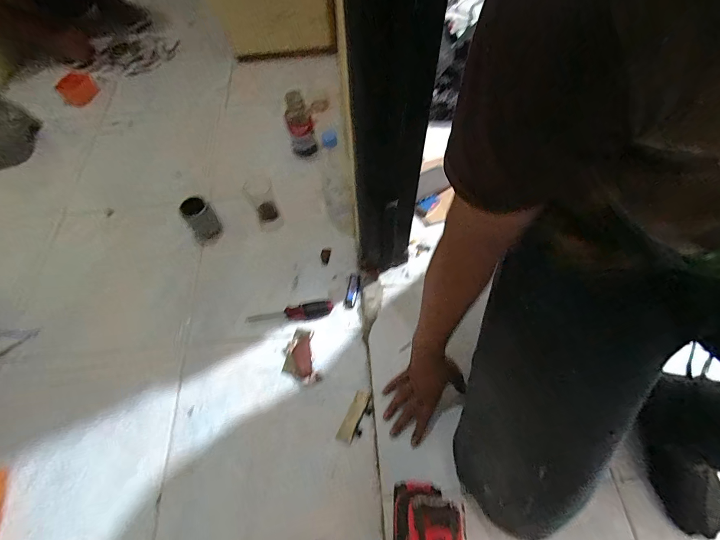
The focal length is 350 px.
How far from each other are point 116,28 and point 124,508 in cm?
171.1

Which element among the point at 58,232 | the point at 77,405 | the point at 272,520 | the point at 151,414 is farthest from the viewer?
the point at 58,232

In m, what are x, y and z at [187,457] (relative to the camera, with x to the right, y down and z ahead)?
(-0.322, 0.351, 0.651)

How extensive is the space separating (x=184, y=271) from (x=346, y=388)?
0.460m

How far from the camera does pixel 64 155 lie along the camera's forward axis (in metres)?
1.036

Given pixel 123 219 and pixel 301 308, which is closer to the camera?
pixel 301 308

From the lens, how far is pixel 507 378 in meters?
0.502

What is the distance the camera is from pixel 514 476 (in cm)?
44.8

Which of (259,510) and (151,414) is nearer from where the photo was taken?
(259,510)

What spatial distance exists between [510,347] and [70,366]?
87.7 centimetres

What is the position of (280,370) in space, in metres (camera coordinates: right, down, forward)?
(-0.165, 0.209, 0.721)

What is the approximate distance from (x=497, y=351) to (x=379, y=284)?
0.331 meters

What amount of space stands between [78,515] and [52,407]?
0.795ft

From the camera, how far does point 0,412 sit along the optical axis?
70.3cm

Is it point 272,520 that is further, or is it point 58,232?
point 58,232

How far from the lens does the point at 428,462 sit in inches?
24.41

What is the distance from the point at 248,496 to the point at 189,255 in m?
0.527

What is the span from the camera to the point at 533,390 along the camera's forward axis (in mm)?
486

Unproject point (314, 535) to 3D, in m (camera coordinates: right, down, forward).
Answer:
(-0.076, 0.443, 0.579)

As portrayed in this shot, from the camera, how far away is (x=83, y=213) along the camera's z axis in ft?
3.170

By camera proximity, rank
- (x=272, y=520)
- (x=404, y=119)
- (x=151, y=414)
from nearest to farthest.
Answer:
(x=404, y=119) → (x=272, y=520) → (x=151, y=414)

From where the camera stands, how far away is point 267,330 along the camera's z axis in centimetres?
77.0

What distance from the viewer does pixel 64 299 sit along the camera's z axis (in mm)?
836
